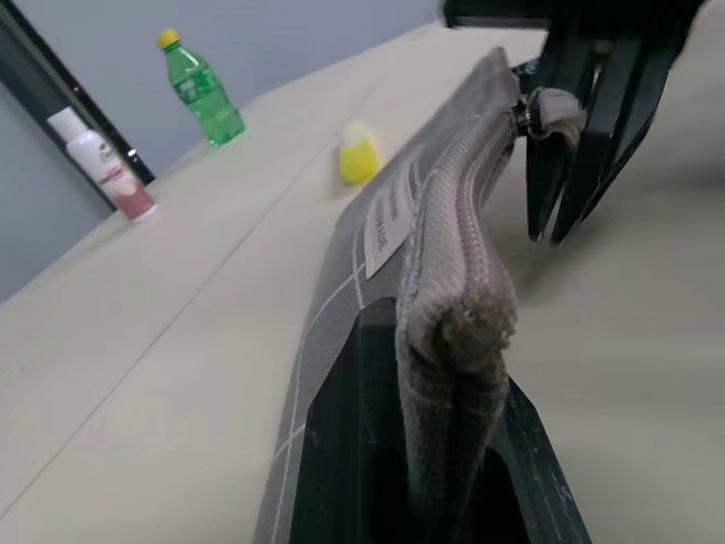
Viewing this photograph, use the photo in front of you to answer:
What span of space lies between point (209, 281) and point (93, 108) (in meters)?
0.630

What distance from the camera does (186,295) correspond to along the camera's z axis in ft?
1.123

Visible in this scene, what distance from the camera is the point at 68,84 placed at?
74.8 cm

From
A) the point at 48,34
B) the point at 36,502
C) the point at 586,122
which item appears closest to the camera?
the point at 586,122

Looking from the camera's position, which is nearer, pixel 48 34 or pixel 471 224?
pixel 471 224

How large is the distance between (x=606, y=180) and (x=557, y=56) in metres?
0.044

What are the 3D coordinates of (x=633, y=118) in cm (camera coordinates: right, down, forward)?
(8.0, -4.6, 13.0)

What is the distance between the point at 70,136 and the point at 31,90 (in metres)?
0.337

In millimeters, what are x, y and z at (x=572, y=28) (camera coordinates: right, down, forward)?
(66, -77, 138)

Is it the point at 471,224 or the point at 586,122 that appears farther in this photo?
the point at 586,122

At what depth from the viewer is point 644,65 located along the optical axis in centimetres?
13.0

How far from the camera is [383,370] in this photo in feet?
0.214

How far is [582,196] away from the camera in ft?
0.450

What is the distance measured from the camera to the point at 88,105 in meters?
0.765

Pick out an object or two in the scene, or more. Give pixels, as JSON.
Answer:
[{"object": "small white label", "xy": [390, 219]}]

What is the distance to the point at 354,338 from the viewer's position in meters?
0.072

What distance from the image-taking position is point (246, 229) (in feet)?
1.260

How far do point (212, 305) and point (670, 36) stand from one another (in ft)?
0.926
